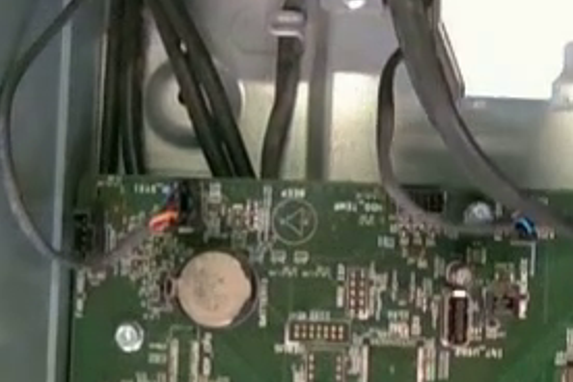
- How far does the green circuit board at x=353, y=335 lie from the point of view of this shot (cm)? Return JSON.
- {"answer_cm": 22.7}
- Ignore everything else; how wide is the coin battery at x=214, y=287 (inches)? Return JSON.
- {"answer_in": 0.8}
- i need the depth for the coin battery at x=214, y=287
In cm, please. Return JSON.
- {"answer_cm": 22.1}
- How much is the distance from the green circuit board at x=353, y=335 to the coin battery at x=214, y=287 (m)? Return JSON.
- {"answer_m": 0.040}
